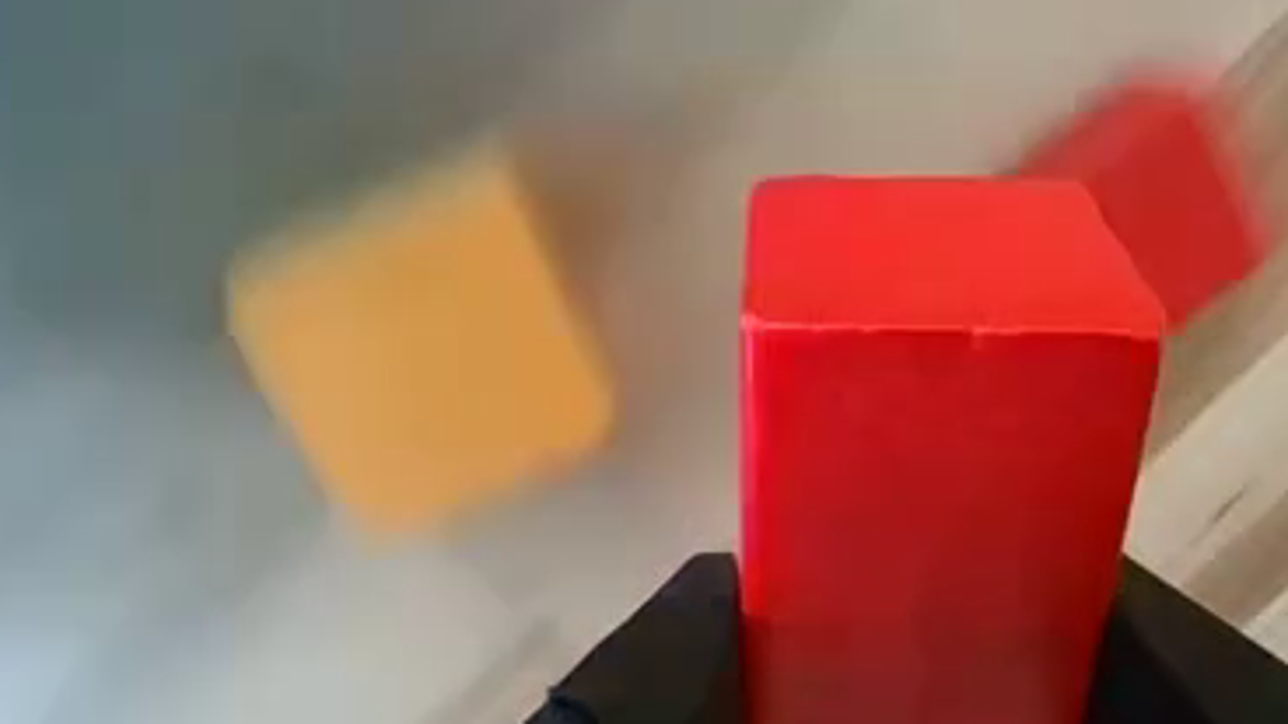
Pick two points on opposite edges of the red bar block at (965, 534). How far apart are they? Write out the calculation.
Real size ≈ 2.8 cm
Edges: (739, 527), (1120, 540)
Apparent size = √((1120 - 739)² + (540 - 527)²) = 381 px
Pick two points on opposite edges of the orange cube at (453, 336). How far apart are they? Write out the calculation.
Real size ≈ 3.1 cm
Edges: (278, 418), (567, 284)
Apparent size = √((567 - 278)² + (418 - 284)²) = 319 px
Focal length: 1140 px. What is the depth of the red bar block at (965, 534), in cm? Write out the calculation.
Depth = focal length · real size / apparent size = 1140 · 2.8 / 381 = 8.4 cm
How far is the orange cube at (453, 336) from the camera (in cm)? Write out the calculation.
Depth = focal length · real size / apparent size = 1140 · 3.1 / 319 = 11.1 cm
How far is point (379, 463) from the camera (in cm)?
11.4
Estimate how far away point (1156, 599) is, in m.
0.09
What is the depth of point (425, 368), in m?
0.11
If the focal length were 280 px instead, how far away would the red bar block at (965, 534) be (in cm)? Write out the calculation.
Depth = focal length · real size / apparent size = 280 · 2.8 / 381 = 2.1 cm
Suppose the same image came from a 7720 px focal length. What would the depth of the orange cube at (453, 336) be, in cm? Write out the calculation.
Depth = focal length · real size / apparent size = 7720 · 3.1 / 319 = 75.0 cm
